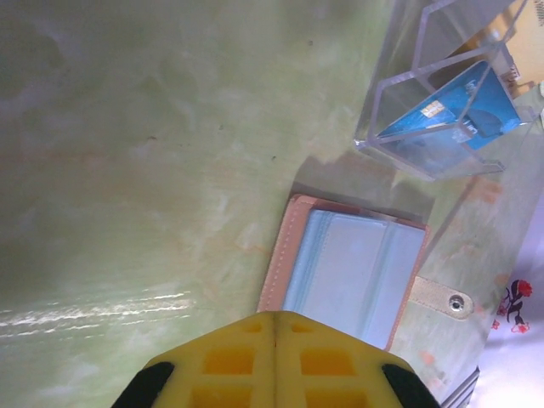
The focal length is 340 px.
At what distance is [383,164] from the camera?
0.644 feet

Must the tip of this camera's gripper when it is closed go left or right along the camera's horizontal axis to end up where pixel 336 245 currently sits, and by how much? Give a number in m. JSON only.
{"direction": "right", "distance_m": 0.030}

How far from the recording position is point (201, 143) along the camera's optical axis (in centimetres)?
11.2

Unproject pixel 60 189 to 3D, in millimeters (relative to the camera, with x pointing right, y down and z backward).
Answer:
(-56, -4, -87)

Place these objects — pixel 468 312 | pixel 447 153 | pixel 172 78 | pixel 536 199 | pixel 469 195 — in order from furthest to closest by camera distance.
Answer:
pixel 536 199, pixel 469 195, pixel 468 312, pixel 447 153, pixel 172 78

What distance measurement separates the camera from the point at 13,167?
0.080 m

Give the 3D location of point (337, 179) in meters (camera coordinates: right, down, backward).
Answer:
(0.033, -0.012, -0.170)

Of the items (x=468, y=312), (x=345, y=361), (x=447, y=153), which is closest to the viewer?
(x=345, y=361)

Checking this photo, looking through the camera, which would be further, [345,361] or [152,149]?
[152,149]

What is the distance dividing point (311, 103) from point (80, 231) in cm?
10.0

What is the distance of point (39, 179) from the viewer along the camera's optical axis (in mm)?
84

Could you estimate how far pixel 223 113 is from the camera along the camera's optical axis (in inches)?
4.51

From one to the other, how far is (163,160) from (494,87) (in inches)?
6.15

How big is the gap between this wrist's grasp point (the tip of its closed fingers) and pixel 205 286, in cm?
4.4

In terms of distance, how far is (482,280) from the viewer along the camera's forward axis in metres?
0.468

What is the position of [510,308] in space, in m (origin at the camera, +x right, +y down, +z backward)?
(0.480, 0.212, -0.665)

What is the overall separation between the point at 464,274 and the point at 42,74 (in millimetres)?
434

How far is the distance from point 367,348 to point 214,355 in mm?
32

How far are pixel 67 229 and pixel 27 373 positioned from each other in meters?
0.043

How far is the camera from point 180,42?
0.098 meters

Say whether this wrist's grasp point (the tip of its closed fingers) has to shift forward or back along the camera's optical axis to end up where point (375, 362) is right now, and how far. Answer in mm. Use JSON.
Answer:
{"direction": "back", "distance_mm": 31}

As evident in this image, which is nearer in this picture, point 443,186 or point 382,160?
point 382,160

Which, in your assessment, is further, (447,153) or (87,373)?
(447,153)

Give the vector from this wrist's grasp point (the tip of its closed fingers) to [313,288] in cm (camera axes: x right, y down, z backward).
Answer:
(1.9, 1.1, -6.6)

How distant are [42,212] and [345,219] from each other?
0.121 m

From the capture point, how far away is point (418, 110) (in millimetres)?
154

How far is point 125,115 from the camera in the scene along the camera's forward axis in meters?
0.093
